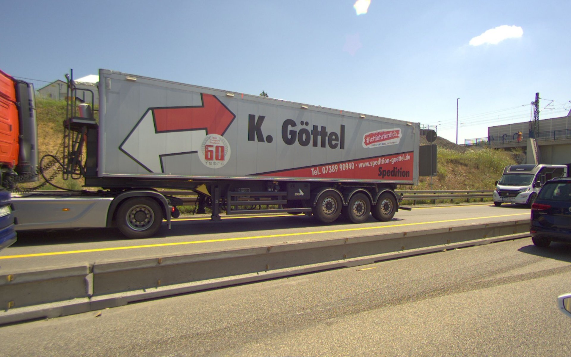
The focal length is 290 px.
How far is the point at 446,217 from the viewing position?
1160cm

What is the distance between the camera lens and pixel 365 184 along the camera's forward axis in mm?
10820

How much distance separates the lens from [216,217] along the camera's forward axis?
10.3 meters

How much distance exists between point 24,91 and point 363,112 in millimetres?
9018

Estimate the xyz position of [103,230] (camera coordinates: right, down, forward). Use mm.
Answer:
(-4650, 1205, 7396)

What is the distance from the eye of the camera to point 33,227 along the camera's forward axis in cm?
406

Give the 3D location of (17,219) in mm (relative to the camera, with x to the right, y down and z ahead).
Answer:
(-3530, 481, 3824)

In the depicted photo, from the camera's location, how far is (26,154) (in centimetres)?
593

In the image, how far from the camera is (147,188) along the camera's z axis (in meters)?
8.60

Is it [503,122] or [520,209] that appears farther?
[503,122]

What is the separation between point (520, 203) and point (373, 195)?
4.59 m

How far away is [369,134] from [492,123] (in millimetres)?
65322

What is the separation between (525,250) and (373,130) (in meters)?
5.53

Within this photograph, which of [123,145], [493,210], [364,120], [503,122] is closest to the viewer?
[123,145]

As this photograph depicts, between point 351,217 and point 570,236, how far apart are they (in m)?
6.22

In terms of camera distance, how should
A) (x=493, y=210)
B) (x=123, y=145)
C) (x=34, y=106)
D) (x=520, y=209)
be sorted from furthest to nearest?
(x=493, y=210) > (x=123, y=145) > (x=34, y=106) > (x=520, y=209)

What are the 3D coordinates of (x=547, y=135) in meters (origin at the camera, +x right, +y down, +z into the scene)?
(38.28, -6.38, 43.17)

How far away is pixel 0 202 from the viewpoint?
367 cm

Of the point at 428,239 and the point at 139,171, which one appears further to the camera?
the point at 139,171

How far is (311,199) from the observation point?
36.3 feet

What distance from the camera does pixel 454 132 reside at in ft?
179

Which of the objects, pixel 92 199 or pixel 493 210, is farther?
pixel 493 210

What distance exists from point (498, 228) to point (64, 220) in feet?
34.5
